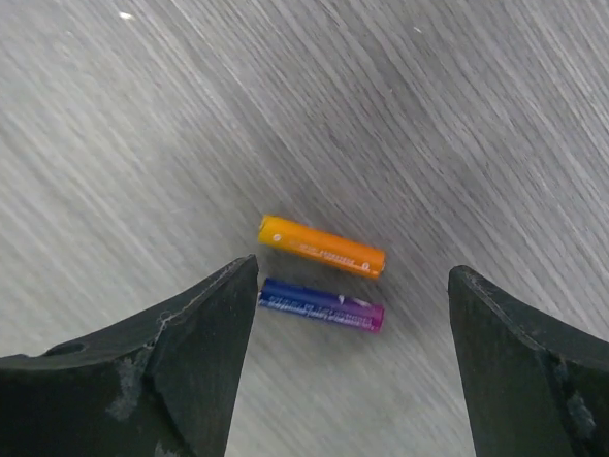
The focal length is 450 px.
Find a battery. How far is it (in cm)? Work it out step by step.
Position in the image: (294, 299)
Edges: (260, 291), (382, 319)
Apparent size = sqrt((382 - 260)^2 + (319 - 291)^2) = 125 px
True size: about 4.3 cm
Distance = focal length * true size / apparent size = 450 * 4.3 / 125 = 15.5 cm
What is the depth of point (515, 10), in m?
0.151
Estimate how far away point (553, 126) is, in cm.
15.8
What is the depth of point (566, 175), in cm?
16.1
